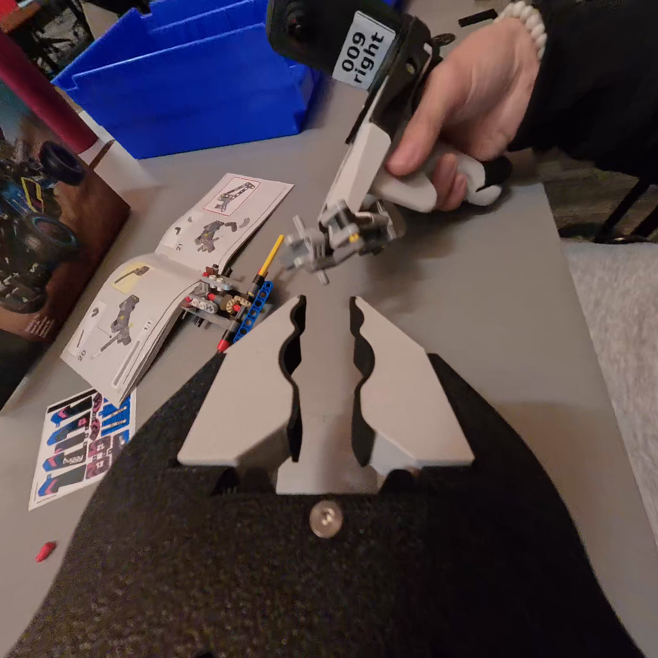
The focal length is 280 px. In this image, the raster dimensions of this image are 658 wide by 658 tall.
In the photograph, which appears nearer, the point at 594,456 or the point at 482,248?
the point at 594,456

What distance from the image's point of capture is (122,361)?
232 millimetres

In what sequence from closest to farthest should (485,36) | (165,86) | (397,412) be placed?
(397,412)
(485,36)
(165,86)

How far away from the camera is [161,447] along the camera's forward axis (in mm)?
66

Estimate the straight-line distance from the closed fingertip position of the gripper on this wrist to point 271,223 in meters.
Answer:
0.168

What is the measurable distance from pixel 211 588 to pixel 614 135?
304 mm

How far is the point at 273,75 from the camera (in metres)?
0.287

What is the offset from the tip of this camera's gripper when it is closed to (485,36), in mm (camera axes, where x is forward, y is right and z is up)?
(10, 92, 158)

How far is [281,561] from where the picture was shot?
45mm

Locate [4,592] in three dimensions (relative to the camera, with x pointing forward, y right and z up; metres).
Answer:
(0.176, -0.207, -0.168)

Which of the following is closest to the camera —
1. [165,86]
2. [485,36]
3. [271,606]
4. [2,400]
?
[271,606]

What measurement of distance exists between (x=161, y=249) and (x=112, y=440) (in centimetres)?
19.3

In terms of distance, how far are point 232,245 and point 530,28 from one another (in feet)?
0.844

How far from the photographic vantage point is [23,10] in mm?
1282

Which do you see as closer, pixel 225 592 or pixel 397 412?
pixel 225 592

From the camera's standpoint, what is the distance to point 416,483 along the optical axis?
6.3 cm

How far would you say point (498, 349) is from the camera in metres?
0.176

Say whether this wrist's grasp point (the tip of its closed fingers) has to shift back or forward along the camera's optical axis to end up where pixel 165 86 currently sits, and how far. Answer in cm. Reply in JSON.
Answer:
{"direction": "forward", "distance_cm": 15.8}

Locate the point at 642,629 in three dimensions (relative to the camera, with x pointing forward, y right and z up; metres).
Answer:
(0.113, 0.129, -0.123)

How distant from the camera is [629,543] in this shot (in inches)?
4.92

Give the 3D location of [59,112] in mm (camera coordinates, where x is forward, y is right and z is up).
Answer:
(432, -421, 339)

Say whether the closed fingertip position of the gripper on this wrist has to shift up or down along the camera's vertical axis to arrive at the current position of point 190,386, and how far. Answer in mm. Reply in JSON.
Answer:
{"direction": "down", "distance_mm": 32}

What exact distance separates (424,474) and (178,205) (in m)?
0.385

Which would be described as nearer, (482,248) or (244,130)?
(482,248)

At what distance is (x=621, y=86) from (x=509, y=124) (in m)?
0.061

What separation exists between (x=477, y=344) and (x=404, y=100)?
0.147 metres

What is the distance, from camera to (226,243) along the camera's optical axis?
273 millimetres
